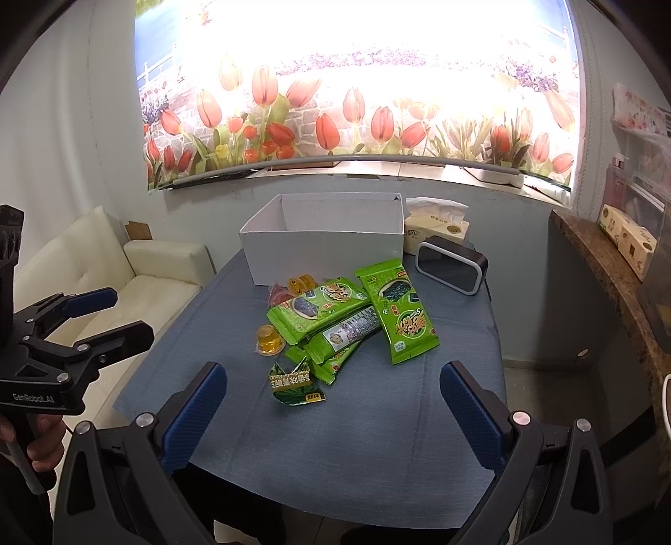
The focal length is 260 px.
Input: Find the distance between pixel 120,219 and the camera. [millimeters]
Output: 1077 millimeters
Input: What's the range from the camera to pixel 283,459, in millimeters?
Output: 245 millimeters
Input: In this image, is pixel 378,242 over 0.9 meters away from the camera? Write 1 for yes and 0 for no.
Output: 0
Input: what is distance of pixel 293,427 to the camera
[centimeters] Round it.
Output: 28 centimeters
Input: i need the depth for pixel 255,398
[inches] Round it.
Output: 12 inches
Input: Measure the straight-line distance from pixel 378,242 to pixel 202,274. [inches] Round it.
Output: 34 inches
